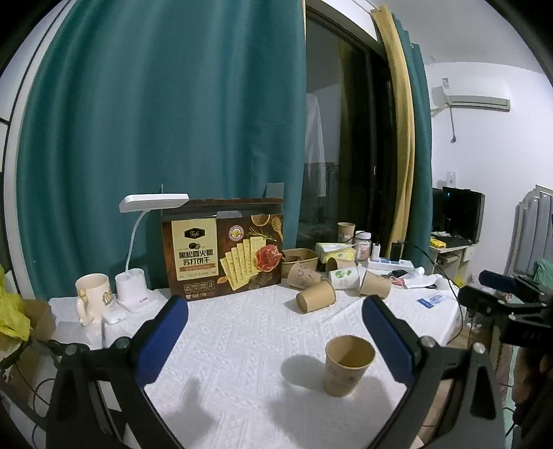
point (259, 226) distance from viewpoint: 562mm
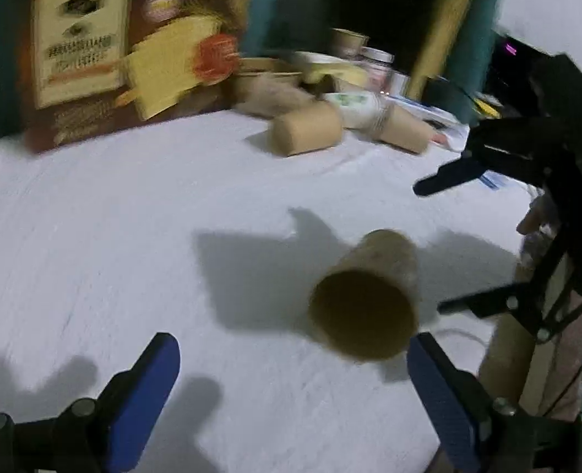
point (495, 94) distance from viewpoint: 1542mm
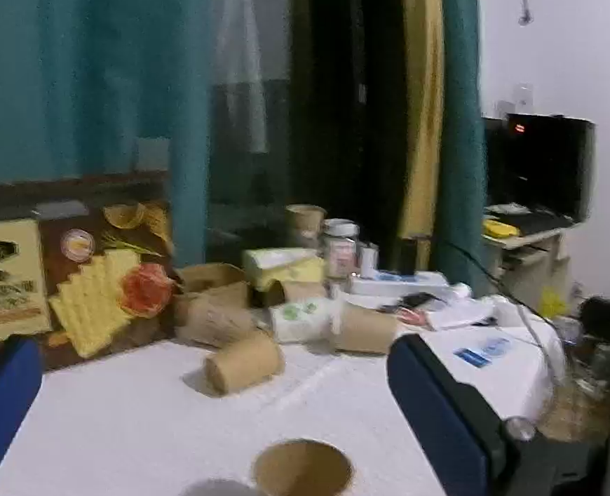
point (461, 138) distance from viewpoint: 1206mm
